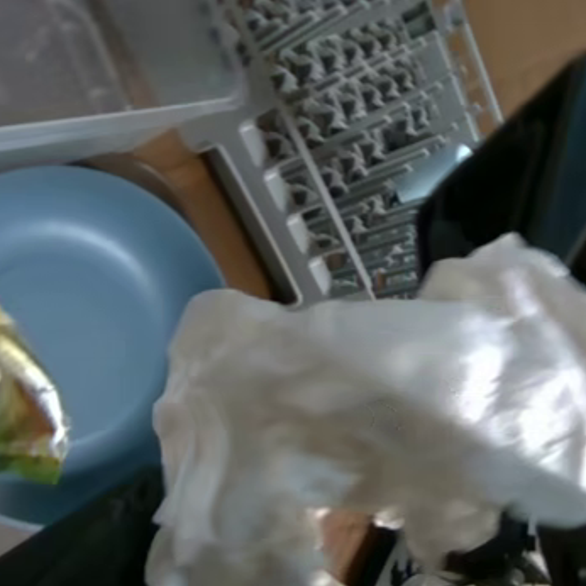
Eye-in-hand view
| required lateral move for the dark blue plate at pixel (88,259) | left |
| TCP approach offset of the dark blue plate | 25.9 centimeters |
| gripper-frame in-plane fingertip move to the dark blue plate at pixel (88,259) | 17.2 centimeters to the left, 5.9 centimeters down |
